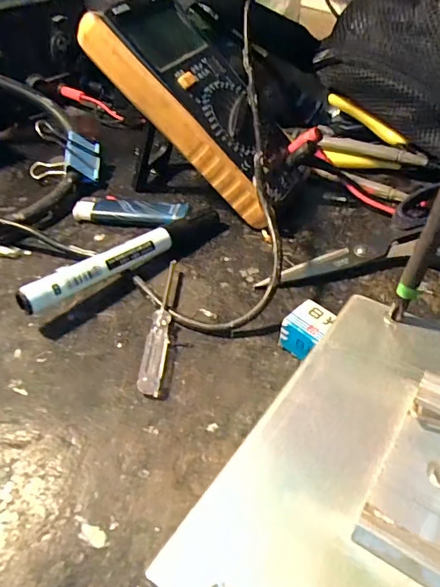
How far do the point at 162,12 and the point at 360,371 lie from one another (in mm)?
282

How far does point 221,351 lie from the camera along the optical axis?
23.4 centimetres

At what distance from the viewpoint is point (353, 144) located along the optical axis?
14.27 inches

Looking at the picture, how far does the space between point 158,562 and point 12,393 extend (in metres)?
0.146

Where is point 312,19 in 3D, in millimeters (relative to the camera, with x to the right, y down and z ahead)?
(107, -318, 520)

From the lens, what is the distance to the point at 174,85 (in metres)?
0.280

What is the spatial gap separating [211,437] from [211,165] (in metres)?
0.175

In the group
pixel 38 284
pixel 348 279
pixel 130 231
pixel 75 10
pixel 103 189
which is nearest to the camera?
pixel 38 284

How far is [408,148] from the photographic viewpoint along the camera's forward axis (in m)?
0.371

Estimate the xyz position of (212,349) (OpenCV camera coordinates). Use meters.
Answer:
(-0.004, 0.029, 0.234)

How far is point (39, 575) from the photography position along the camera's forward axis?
156mm

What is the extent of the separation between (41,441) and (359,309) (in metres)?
0.143

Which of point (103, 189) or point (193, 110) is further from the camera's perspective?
point (103, 189)

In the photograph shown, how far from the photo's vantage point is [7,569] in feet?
0.515

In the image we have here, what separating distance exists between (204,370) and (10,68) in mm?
380

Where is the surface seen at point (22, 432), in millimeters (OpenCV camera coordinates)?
(-86, 61, 196)

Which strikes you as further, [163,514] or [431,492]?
[163,514]

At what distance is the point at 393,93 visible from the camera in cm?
33.8

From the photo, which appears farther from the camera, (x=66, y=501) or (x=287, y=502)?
(x=66, y=501)

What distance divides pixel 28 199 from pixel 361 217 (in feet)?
0.836

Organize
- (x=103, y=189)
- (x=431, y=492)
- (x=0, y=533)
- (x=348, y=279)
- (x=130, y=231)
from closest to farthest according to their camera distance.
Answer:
(x=431, y=492), (x=0, y=533), (x=348, y=279), (x=130, y=231), (x=103, y=189)

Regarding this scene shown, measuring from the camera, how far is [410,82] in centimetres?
33.1

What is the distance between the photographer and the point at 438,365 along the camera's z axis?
0.132 metres
